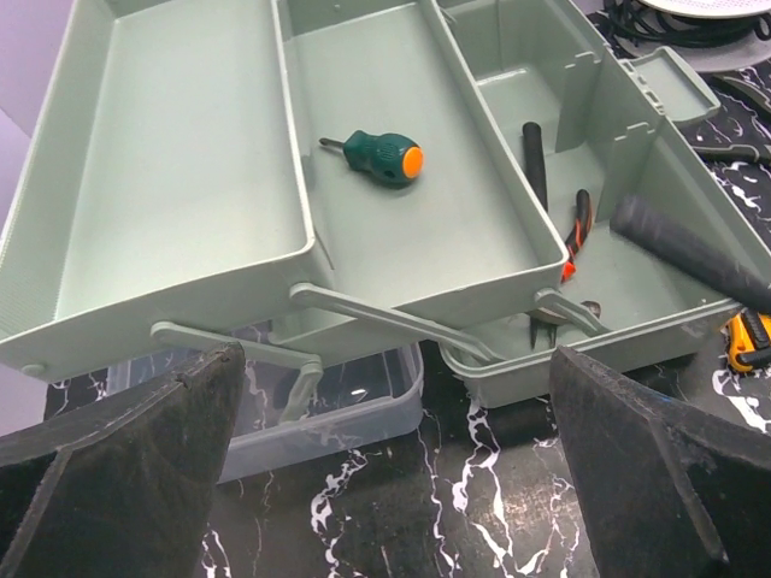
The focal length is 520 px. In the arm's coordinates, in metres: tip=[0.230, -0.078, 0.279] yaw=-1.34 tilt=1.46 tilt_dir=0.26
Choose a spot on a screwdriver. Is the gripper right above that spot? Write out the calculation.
Screwdriver: pixel (384, 155)
Going straight down, the gripper lands at: (463, 521)
Offset right in the image ≈ -0.031 m
Offset up in the image ≈ 0.214 m
Image right, in the arm's axes = (cos(yaw), sin(yaw)) = (cos(-1.34), sin(-1.34)) = (0.229, -0.973)
Image up, in the arm's axes = (-sin(yaw), cos(yaw)) = (0.973, 0.229)
Move = offset right · image right + offset up · image up = -0.031 · (0.229, -0.973) + 0.214 · (0.973, 0.229) = (0.201, 0.079) m
New position = tip + move = (0.230, -0.078) + (0.201, 0.079) = (0.431, 0.001) m
Length of the move = √(0.201² + 0.079²) = 0.216 m
Lined up (within 0.02 m)? 0.216 ≥ 0.02, so no
